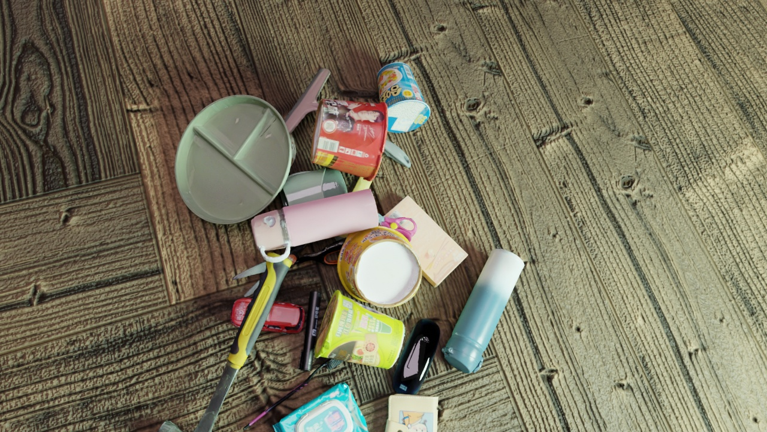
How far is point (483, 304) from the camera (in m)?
0.917
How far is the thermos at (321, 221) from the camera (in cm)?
88.3
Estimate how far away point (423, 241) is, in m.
0.986
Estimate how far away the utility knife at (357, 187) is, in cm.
100.9
